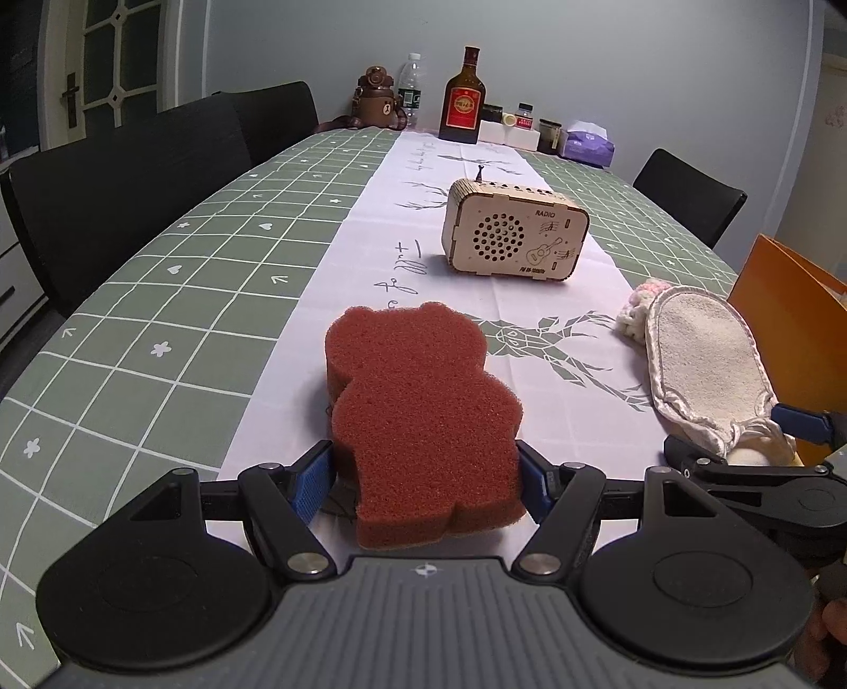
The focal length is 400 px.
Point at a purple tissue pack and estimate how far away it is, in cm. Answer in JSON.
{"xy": [587, 143], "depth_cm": 90.5}
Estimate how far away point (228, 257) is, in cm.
29.5
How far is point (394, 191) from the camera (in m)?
0.47
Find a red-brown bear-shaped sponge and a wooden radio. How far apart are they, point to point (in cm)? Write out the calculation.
Red-brown bear-shaped sponge: at (419, 407), depth: about 14.0 cm
Wooden radio: at (514, 233), depth: about 29.6 cm
Gap in the image plane: about 13.4 cm
Depth gap = 29.6 - 14.0 = 15.6 cm
Distance = sqrt(gap in the image plane^2 + depth gap^2) = sqrt(13.4^2 + 15.6^2) = 20.6 cm
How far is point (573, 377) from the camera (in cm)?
23.5
